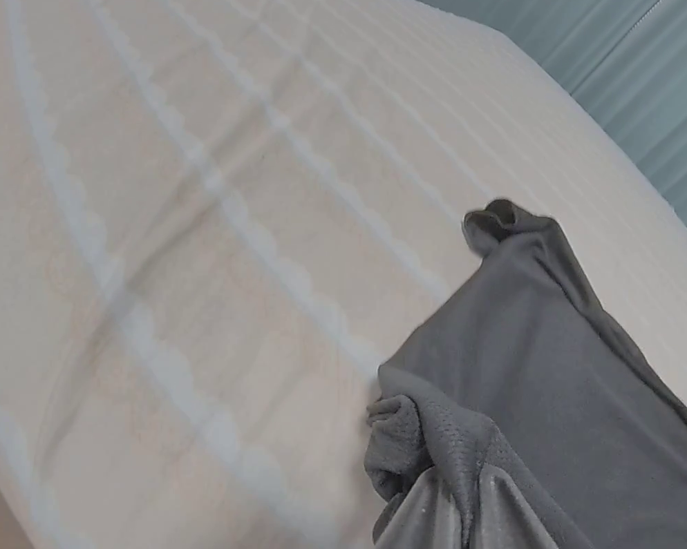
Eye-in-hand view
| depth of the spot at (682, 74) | 0.85 m |
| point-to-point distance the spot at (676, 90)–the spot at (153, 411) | 1.71 m |
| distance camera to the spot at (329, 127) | 0.29 m |
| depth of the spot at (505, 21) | 1.29 m |
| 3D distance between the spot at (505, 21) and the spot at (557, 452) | 1.76 m |
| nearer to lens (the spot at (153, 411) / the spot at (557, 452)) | the spot at (153, 411) |
